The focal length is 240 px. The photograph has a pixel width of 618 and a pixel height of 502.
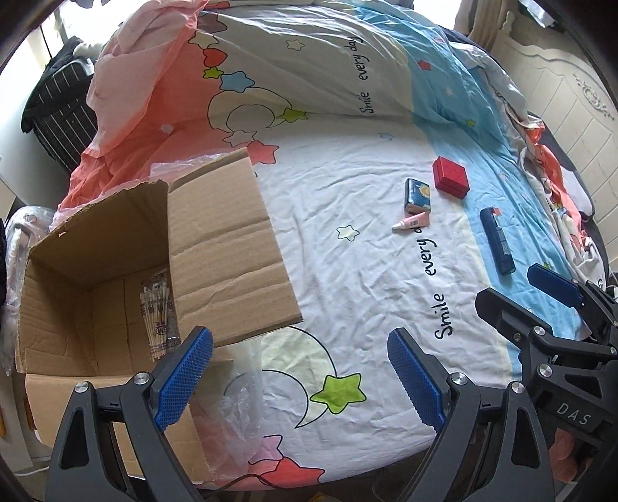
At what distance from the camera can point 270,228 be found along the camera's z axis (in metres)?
0.15

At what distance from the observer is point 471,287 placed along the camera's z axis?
31.6cm

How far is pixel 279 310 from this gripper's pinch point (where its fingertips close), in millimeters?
16

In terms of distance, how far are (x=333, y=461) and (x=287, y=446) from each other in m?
0.07

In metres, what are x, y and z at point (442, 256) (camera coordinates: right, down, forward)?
(0.230, -0.013, 0.336)

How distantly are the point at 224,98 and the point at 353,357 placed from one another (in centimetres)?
52.8

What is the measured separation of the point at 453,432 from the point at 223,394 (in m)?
0.28

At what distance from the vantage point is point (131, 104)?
289 mm

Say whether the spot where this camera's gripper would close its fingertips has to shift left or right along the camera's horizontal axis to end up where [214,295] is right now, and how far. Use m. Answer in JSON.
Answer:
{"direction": "left", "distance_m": 0.053}

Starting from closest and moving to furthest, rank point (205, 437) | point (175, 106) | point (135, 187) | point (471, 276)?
point (135, 187) → point (205, 437) → point (471, 276) → point (175, 106)

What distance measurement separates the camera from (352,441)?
9.38 inches

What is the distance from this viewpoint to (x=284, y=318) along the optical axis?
0.14 metres

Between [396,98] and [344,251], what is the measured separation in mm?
394

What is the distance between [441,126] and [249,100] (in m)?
0.49

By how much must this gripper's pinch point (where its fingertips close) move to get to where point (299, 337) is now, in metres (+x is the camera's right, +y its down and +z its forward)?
(-0.001, 0.057, 0.158)

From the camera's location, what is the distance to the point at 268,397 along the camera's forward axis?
0.854ft

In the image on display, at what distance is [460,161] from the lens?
0.43 m

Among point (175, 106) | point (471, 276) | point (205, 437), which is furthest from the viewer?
point (175, 106)

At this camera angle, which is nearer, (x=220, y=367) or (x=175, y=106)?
(x=220, y=367)

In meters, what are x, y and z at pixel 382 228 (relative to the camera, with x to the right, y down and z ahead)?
(0.128, -0.055, 0.350)

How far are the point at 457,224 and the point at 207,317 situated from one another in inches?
16.79

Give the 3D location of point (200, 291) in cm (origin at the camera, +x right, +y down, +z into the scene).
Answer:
(-6.4, 1.8, 14.3)

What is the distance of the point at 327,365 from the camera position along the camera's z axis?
0.908ft

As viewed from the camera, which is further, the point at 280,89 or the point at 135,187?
the point at 280,89

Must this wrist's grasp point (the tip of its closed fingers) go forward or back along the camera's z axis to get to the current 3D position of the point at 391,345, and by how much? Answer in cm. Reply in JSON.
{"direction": "back", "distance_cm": 2.1}

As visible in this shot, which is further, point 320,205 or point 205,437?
point 320,205

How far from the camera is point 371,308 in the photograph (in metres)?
0.30
